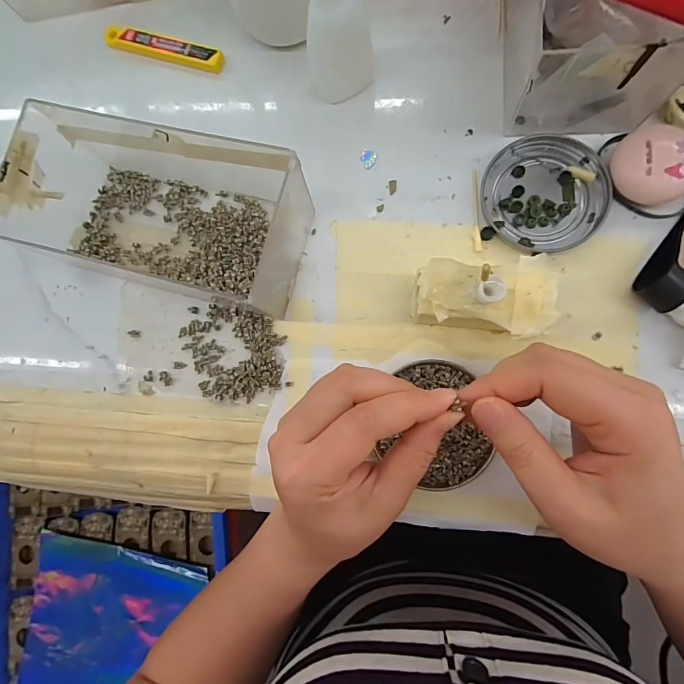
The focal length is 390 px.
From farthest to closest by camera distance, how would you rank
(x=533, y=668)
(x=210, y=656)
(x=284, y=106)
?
1. (x=284, y=106)
2. (x=210, y=656)
3. (x=533, y=668)

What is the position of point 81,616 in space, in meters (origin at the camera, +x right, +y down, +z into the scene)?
(-0.367, 0.387, 0.551)

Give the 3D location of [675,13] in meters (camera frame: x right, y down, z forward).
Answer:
(0.163, -0.160, 0.191)

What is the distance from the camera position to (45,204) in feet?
0.872

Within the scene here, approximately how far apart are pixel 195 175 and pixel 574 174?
0.266m

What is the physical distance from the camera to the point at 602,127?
10.39 inches

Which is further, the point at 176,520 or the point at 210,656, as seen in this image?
the point at 176,520

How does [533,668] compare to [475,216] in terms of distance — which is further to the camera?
[475,216]

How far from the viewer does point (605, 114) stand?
0.259m

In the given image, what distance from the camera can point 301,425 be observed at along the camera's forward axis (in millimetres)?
181

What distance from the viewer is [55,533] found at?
0.567 m

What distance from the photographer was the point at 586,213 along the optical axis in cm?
26.0

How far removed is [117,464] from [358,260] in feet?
0.731

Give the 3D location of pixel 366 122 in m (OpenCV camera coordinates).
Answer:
(0.018, -0.162, 0.289)

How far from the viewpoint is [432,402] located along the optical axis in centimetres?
17.7

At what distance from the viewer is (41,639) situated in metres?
0.554

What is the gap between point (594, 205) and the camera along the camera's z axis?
0.259m

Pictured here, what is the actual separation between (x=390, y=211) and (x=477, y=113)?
0.093 meters

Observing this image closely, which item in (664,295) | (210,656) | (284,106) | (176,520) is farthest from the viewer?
(176,520)

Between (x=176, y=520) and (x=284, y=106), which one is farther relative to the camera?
(x=176, y=520)

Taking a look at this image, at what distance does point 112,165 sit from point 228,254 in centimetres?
12.6

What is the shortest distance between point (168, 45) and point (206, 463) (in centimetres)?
32.1

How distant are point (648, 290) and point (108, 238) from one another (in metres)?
0.369
